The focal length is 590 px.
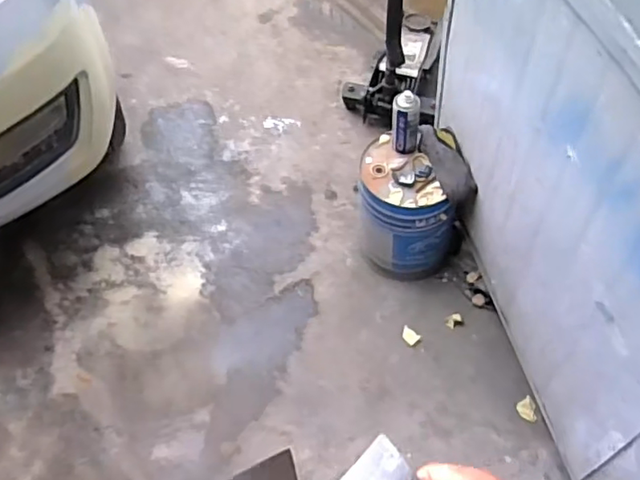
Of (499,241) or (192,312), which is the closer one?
(499,241)

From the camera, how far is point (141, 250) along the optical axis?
191.7 centimetres

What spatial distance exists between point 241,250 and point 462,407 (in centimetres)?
82.0

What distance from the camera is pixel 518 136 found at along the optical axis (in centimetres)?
119.2

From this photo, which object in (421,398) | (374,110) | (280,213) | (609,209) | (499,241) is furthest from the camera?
(374,110)

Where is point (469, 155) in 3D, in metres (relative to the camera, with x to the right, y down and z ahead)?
(0.386, -0.219, 1.483)

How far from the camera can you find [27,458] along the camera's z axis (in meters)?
1.569

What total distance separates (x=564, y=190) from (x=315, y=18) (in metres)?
1.930

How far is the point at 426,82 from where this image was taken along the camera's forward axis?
2307 mm

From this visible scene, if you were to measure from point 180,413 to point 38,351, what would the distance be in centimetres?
43.3

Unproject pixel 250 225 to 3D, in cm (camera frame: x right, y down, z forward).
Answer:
(-21.3, -5.1, 196.9)

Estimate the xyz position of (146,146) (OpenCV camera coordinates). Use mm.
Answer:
(-589, -329, 2158)

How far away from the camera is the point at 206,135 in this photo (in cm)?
219.4

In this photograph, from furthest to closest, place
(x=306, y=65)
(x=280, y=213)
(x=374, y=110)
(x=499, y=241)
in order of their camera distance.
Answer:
(x=306, y=65), (x=374, y=110), (x=280, y=213), (x=499, y=241)

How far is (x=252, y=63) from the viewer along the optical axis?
250.4 centimetres

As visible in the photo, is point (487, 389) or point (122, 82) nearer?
point (487, 389)

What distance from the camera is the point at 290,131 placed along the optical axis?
2.157 meters

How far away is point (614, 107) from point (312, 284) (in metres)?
1.138

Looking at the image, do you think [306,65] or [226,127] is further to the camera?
[306,65]

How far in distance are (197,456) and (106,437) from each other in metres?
0.228

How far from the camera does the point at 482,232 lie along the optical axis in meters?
1.534

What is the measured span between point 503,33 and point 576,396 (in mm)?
777

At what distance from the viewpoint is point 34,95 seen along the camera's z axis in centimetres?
134.5
